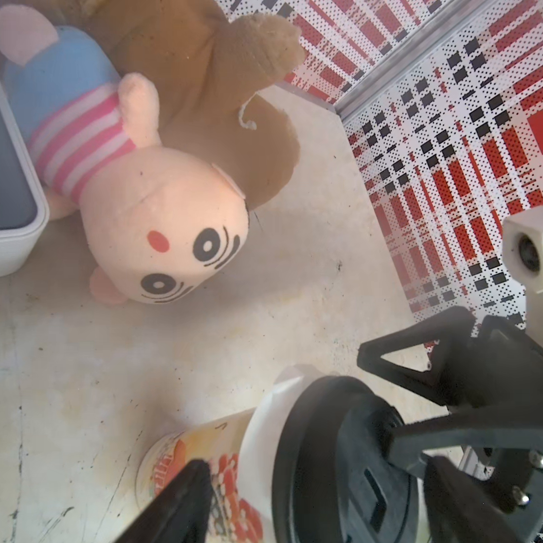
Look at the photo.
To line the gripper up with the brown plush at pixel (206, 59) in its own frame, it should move 3.3 inches left and 4.8 inches up.
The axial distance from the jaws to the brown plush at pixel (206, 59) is 9.3 inches.
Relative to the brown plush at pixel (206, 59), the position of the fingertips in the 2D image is lower.
